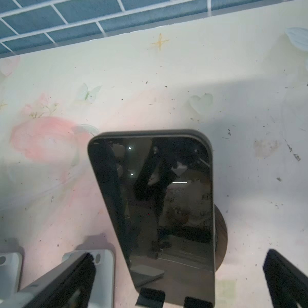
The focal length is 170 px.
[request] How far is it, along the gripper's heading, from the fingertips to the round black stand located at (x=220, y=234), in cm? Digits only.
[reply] 7.2
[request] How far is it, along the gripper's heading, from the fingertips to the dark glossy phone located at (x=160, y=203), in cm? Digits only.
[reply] 1.9
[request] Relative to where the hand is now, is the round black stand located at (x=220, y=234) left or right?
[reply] right
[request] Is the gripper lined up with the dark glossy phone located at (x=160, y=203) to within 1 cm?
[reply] No.
